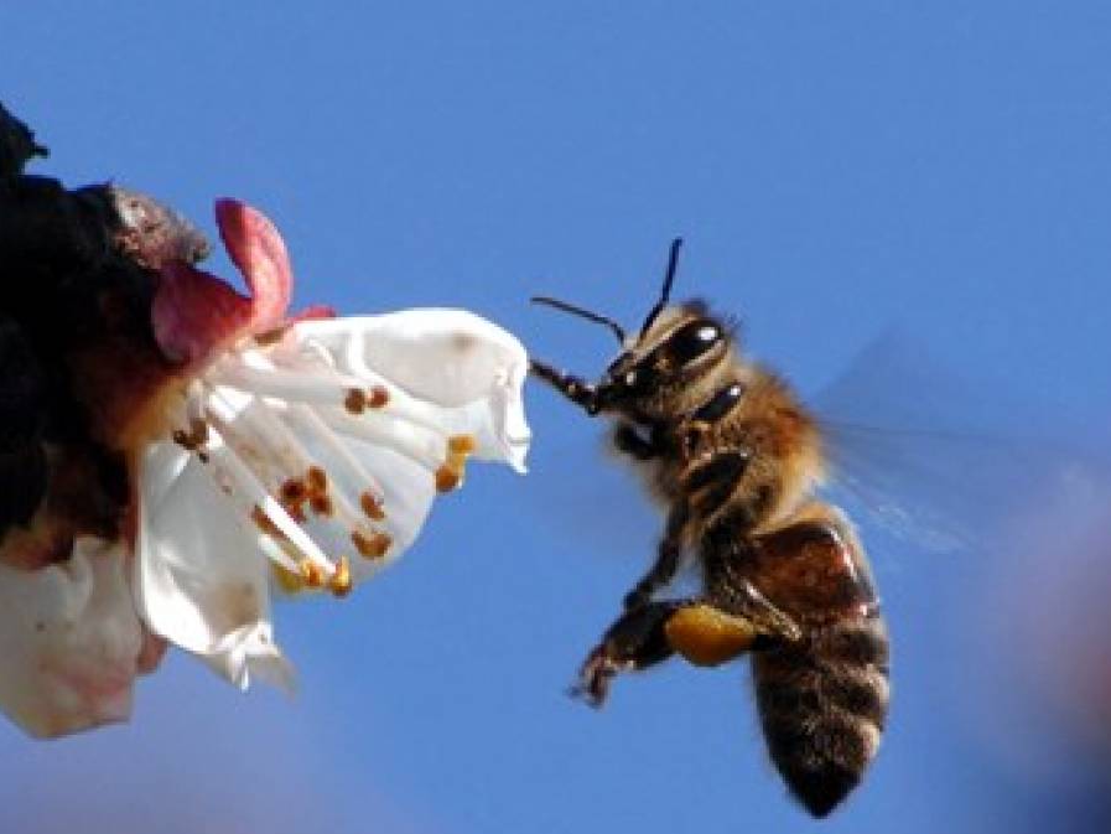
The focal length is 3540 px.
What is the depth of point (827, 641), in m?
0.09
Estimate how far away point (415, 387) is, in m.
0.08
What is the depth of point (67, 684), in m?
0.07
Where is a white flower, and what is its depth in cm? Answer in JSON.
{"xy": [235, 491], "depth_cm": 8.0}
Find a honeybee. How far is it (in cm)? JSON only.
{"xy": [738, 540], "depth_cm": 8.8}
